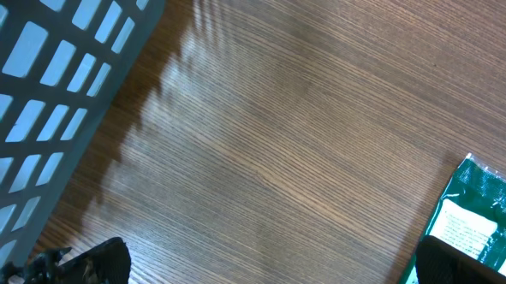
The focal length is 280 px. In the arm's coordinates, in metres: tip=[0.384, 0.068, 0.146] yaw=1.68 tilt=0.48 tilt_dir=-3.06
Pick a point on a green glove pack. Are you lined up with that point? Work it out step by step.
Green glove pack: at (490, 217)
Spot straight below the gripper: (271, 195)
Offset right in the picture ≈ 0.197 m
Offset up in the picture ≈ -0.019 m
Picture right, in the arm's axes = (cos(yaw), sin(yaw)) = (cos(1.68), sin(1.68)) = (-0.109, 0.994)
Picture up, in the arm's axes = (-sin(yaw), cos(yaw)) = (-0.994, -0.109)
Move = offset right × picture right + offset up × picture up = 0.197 × (-0.109, 0.994) + (-0.019) × (-0.994, -0.109) = (-0.003, 0.198) m
Target = tip + move = (0.384, 0.068) + (-0.003, 0.198) = (0.381, 0.266) m
Distance to move = √((-0.003)² + 0.198²) = 0.198 m
Lined up (within 0.02 m)? 0.198 ≥ 0.02, so no
